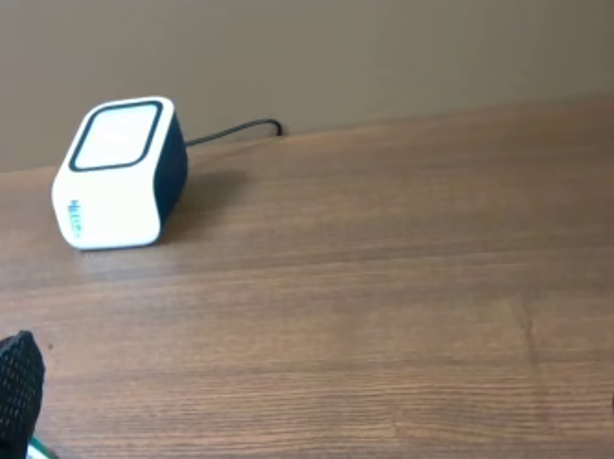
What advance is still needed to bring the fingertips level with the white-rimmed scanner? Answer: 14in
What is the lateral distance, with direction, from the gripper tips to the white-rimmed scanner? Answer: left 7in
